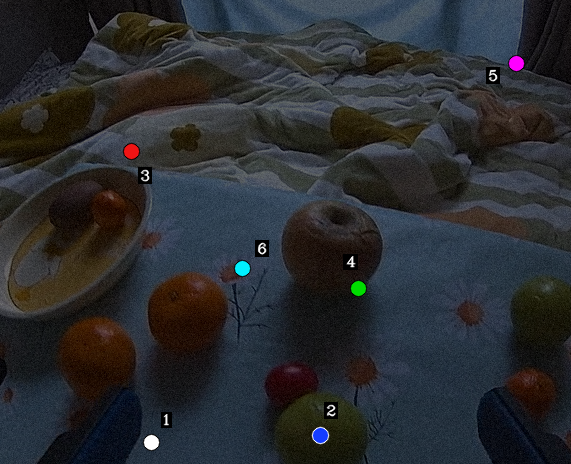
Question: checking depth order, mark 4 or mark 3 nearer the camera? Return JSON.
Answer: {"estimate": "mark 4"}

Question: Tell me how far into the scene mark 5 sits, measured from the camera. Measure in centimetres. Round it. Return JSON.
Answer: {"estimate_cm": 123}

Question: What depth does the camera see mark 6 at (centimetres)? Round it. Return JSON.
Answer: {"estimate_cm": 33}

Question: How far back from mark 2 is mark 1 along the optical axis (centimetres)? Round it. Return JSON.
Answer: {"estimate_cm": 5}

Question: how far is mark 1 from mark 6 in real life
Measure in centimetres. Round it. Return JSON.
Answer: {"estimate_cm": 16}

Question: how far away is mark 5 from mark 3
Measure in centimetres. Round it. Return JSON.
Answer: {"estimate_cm": 135}

